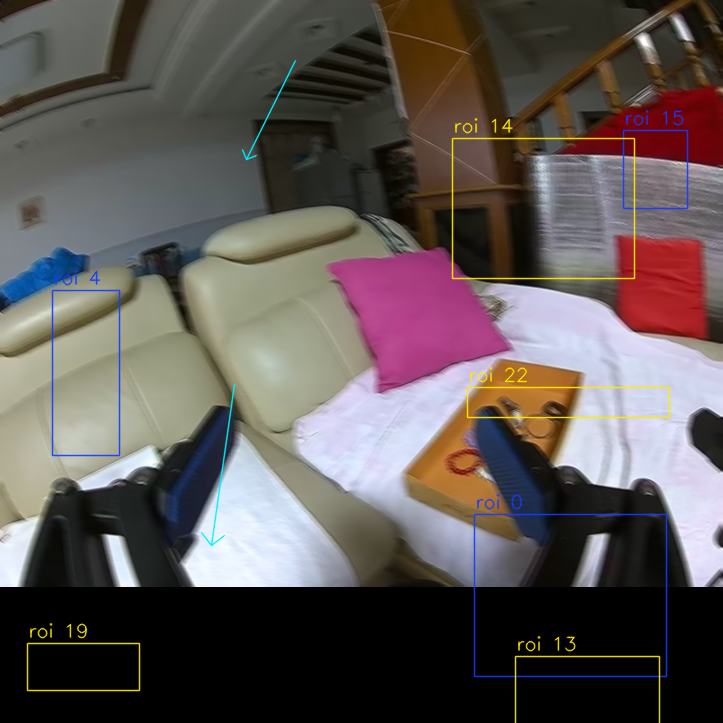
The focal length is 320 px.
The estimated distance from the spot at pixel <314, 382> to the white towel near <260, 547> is 424 millimetres.
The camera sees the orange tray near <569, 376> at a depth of 528 millimetres.
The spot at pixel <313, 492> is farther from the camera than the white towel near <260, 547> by 135 millimetres.
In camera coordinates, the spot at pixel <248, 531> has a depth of 365 millimetres.
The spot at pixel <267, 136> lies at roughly 4315 millimetres from the camera.
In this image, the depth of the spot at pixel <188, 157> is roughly 3550 millimetres.
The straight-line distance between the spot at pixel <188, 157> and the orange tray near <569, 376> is 4547 millimetres.
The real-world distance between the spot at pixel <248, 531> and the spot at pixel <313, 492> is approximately 141 millimetres.
